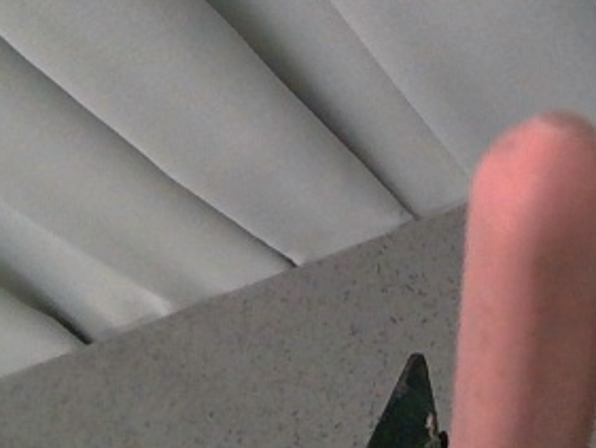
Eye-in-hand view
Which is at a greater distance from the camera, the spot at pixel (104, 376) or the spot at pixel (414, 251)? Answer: The spot at pixel (104, 376).
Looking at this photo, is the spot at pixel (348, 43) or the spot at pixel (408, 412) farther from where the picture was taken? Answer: The spot at pixel (348, 43).
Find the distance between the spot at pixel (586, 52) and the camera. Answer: Approximately 14.6 inches.
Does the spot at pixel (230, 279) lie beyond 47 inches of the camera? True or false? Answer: False.
